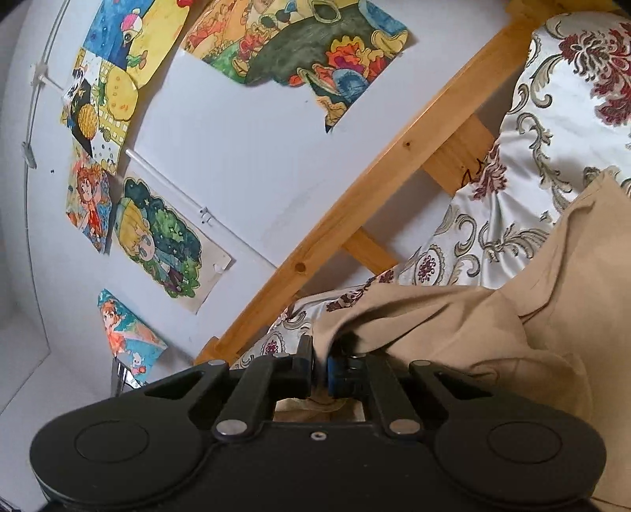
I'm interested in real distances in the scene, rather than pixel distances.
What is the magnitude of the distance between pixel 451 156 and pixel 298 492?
42.2 cm

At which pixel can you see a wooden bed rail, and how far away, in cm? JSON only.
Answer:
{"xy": [354, 197], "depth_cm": 43.3}

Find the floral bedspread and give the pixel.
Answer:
[552, 118]

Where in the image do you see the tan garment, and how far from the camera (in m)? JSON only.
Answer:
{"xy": [533, 314], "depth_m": 0.154}

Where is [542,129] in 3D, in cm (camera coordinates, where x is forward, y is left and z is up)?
(21.2, -23.8, 15.0)

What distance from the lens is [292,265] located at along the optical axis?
1.745 ft

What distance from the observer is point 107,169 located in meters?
0.583

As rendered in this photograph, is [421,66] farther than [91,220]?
No

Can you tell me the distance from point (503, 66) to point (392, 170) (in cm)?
23.9

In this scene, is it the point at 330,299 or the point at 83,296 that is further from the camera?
the point at 83,296

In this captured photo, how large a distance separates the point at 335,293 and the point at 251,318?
217mm

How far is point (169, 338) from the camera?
0.844 metres

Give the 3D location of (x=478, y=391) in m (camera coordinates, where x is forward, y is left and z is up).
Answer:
(0.067, -0.044, -0.034)

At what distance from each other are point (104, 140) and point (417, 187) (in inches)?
29.30

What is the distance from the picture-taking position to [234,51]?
0.412 metres

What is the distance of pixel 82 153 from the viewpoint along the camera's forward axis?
58.0 cm

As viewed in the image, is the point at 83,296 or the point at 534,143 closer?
the point at 534,143

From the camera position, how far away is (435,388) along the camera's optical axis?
69mm

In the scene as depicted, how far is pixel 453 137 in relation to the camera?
1.121 ft

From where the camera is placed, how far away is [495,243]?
11.00 inches
